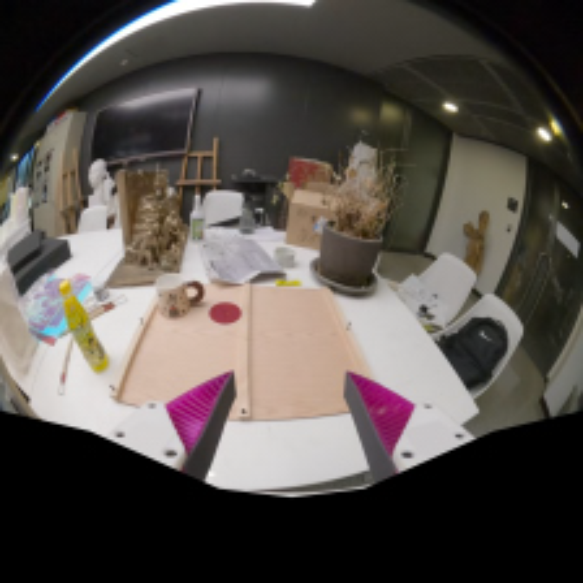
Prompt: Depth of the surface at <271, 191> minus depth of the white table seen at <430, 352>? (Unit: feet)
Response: Approx. 5.5 feet

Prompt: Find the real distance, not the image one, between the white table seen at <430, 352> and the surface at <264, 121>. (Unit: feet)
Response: Approx. 8.8 feet

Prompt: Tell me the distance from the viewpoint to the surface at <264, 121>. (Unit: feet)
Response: Approx. 6.7 feet

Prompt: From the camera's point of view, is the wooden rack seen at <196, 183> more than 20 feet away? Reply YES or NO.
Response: NO

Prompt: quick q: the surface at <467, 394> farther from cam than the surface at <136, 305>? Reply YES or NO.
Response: NO

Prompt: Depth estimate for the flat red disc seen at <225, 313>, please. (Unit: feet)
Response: Approx. 2.0 feet

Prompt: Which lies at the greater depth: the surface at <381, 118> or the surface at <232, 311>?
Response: The surface at <381, 118>

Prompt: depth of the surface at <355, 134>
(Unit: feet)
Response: Approx. 7.6 feet

